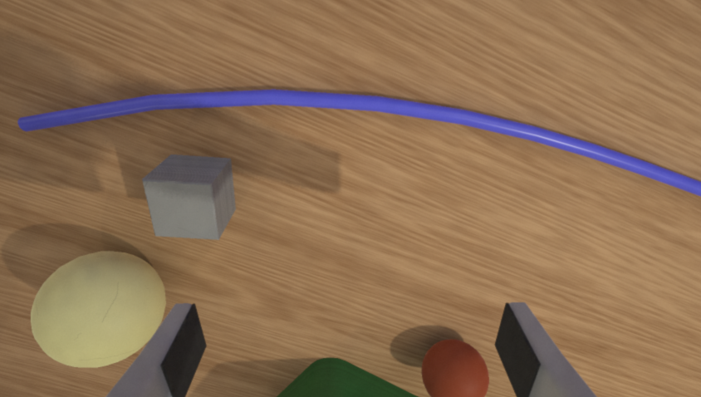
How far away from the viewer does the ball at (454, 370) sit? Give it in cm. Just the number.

20.7

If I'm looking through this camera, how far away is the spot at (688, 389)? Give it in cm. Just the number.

26.1

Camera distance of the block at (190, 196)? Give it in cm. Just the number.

15.5

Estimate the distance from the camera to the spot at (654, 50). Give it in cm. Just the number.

15.3

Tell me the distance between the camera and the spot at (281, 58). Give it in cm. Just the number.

15.6

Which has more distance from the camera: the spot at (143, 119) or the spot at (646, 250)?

spot at (646, 250)

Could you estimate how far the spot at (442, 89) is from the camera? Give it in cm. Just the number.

16.1

